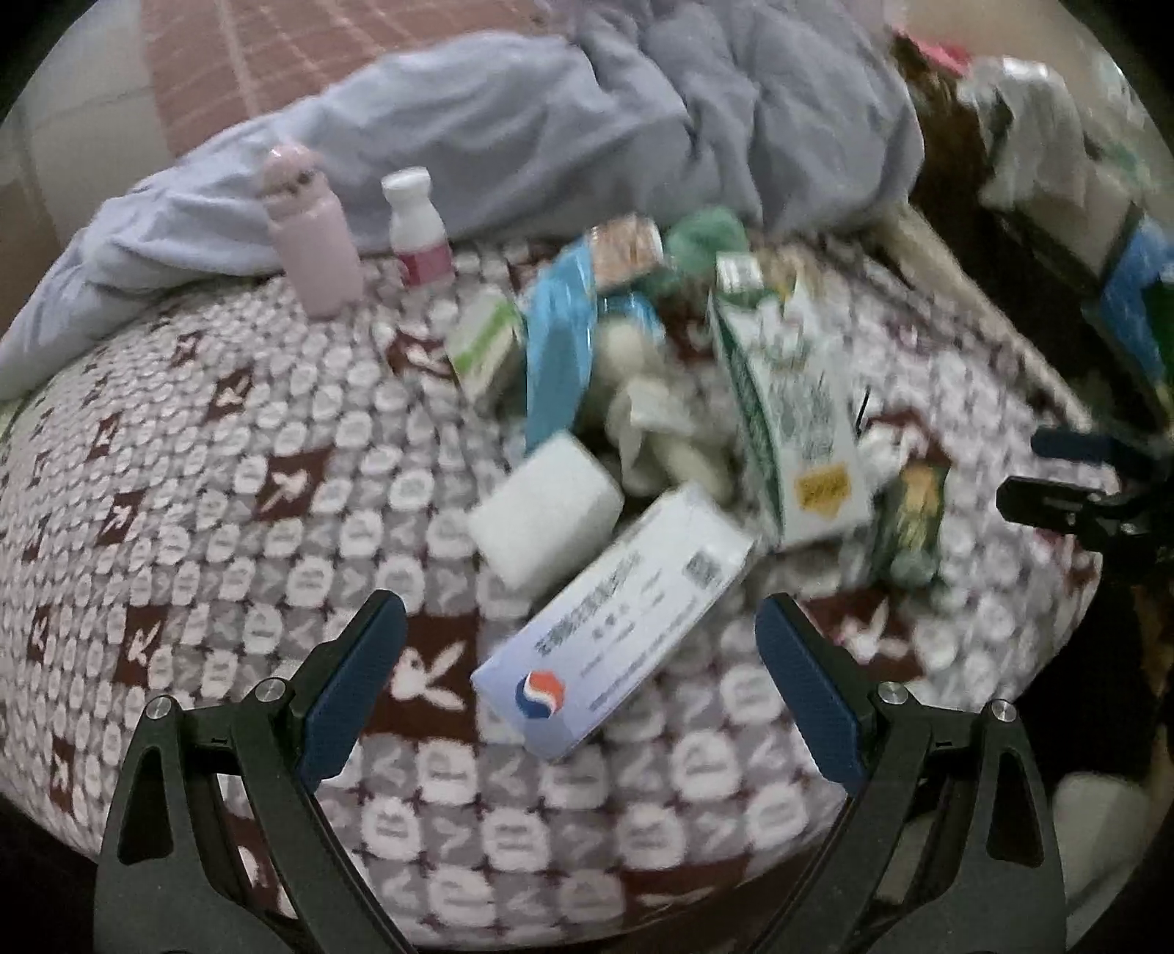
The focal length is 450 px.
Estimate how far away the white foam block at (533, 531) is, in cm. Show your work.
Actual span ~ 5.9 cm
Edge pixels: (491, 569), (604, 469)
Apparent span = sqrt((604 - 491)**2 + (569 - 469)**2) = 151 px
Depth = focal length * actual span / apparent span = 450 * 5.9 / 151 = 17.6 cm
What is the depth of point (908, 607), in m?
0.167
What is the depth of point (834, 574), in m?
0.186
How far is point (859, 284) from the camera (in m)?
0.334
